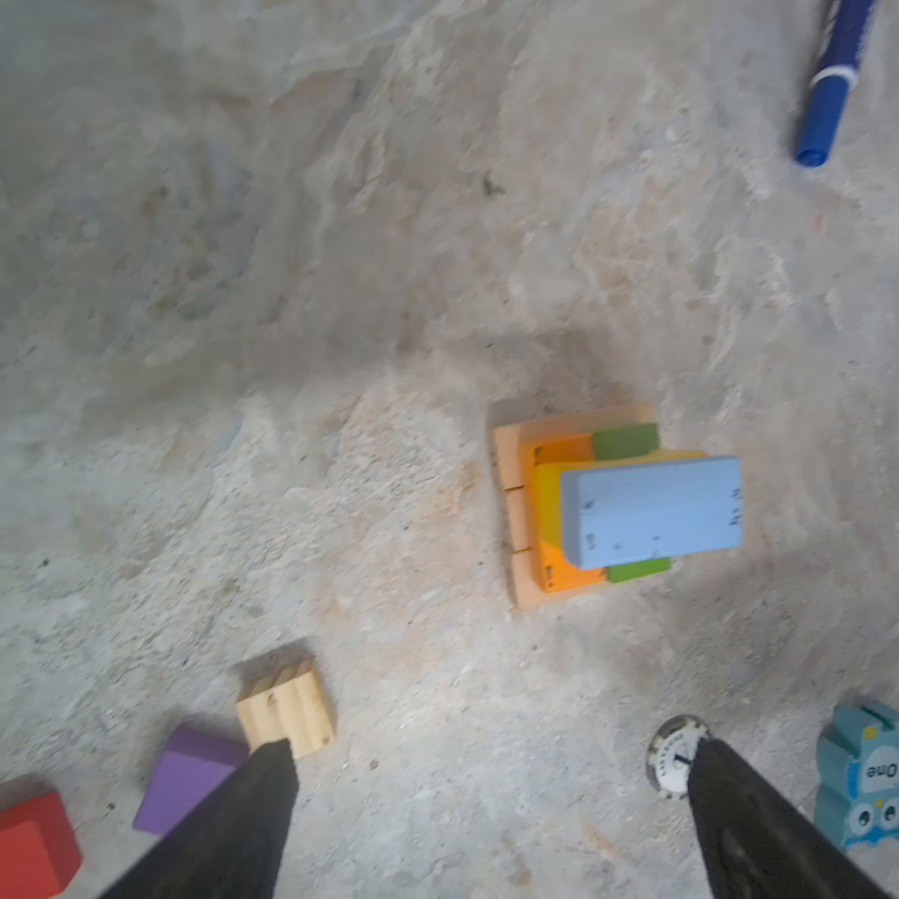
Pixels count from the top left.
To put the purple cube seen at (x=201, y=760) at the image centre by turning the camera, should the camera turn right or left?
left
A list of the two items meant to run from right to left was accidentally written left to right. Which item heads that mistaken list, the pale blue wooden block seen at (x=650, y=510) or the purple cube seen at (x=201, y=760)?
the purple cube
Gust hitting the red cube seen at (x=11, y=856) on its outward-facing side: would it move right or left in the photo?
right
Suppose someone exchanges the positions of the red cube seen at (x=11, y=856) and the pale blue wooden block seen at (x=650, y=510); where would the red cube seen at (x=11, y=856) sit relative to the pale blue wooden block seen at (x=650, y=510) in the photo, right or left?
right
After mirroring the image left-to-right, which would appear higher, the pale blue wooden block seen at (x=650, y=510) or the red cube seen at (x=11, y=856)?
the pale blue wooden block
